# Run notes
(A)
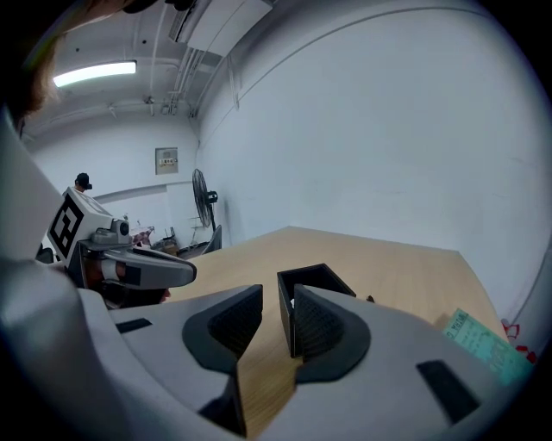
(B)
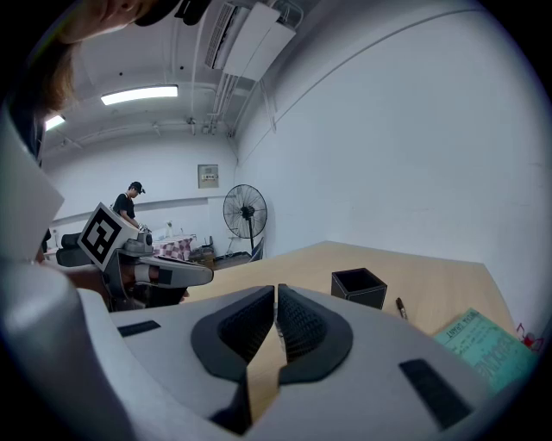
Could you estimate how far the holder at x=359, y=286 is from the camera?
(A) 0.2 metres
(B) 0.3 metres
B
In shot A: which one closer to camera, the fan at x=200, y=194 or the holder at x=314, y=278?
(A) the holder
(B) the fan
A
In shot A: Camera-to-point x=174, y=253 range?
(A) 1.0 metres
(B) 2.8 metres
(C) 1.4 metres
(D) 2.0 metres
D
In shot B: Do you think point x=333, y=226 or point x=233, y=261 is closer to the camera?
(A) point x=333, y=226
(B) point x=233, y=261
A
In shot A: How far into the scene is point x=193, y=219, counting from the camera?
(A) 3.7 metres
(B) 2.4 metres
B
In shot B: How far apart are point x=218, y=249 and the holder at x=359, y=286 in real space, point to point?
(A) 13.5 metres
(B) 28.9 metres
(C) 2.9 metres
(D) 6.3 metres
C
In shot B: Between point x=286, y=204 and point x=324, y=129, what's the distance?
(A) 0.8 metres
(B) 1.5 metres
A
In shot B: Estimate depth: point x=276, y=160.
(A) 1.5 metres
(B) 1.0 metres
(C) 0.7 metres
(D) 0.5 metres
A
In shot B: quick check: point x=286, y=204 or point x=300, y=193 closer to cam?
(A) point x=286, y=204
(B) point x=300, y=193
B
